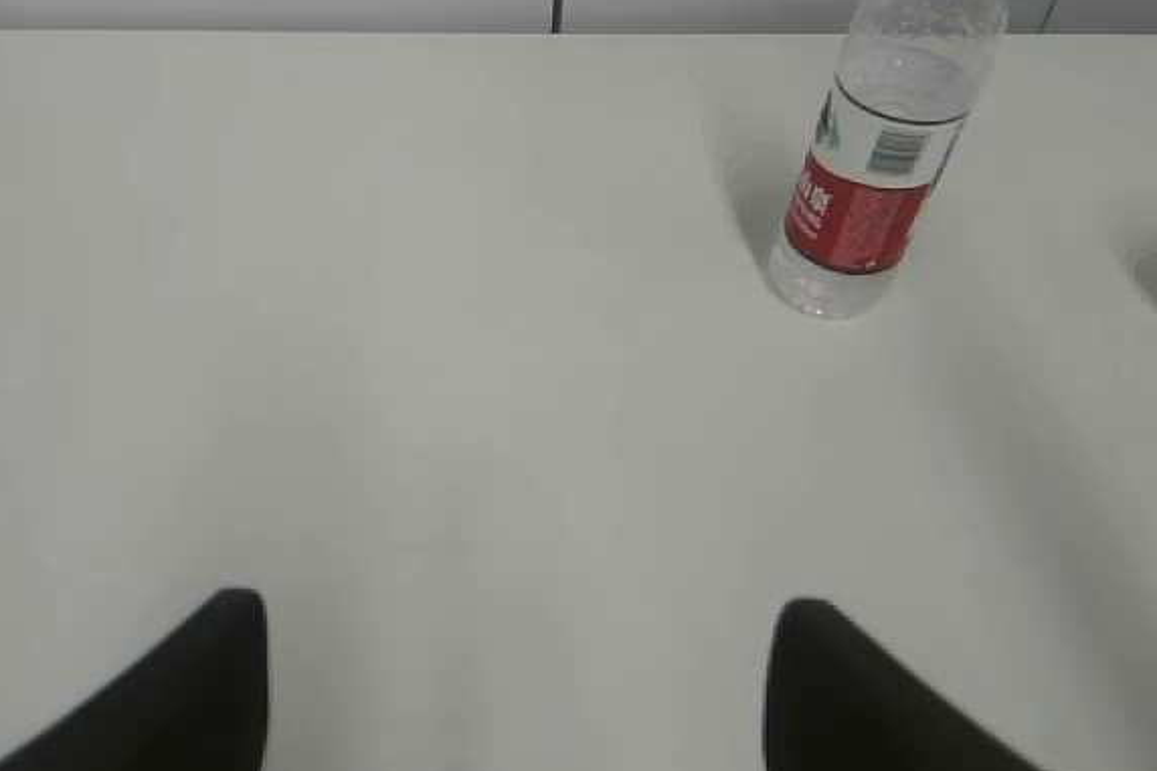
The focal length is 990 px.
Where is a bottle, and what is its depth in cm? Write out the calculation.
Position in the image: (929, 21)
Endpoints: (829, 92), (958, 139)
Size in the image = √((958 − 829)² + (139 − 92)²) = 137 px
Physical size ≈ 5.9 cm
Distance = focal length × physical size / size in the image = 990 × 5.9 / 137 = 42.6 cm
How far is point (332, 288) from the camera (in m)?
0.510
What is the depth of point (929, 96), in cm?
42.2
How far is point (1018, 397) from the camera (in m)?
0.477
